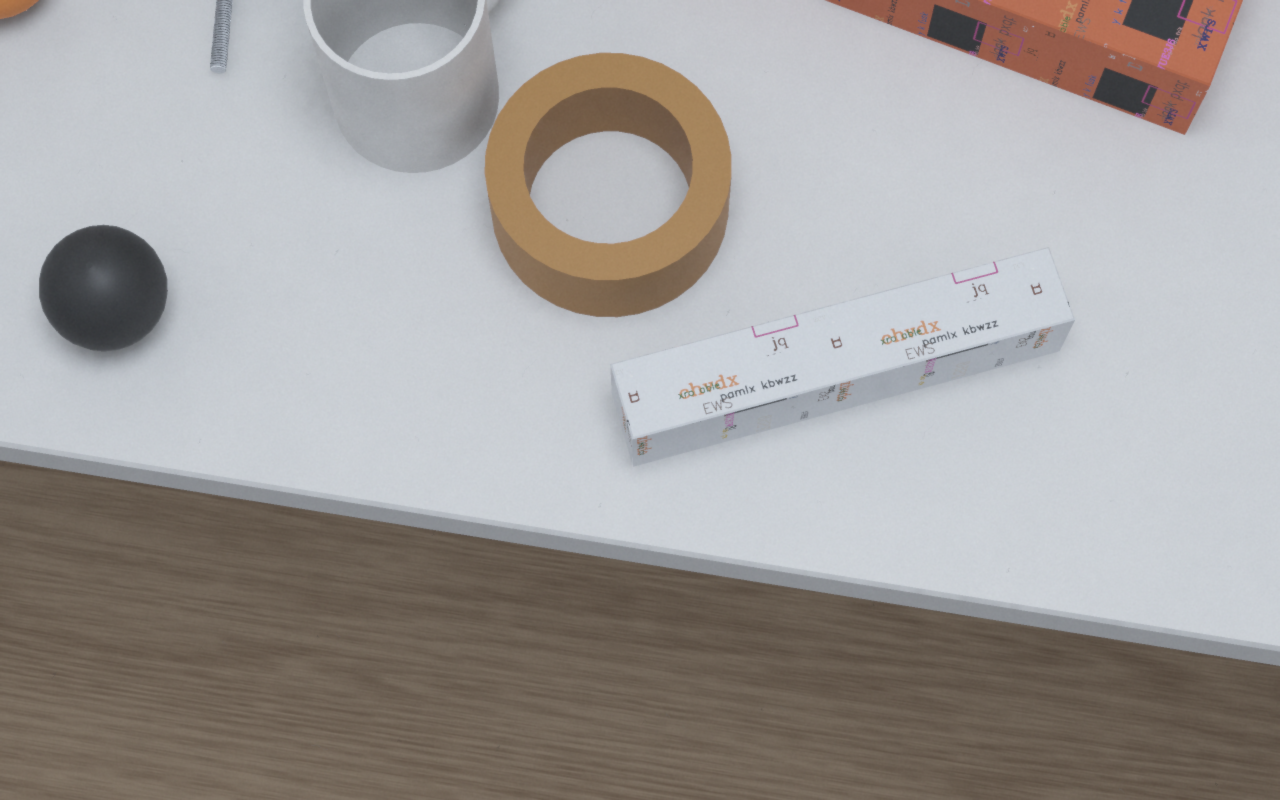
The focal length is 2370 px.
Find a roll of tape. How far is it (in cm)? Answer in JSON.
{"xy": [609, 107], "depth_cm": 109.5}
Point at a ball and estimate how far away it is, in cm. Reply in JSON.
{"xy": [103, 288], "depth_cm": 104.0}
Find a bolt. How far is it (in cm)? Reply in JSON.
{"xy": [221, 36], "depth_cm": 112.7}
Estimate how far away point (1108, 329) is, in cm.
108.9
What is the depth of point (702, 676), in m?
1.763
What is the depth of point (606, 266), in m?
1.048
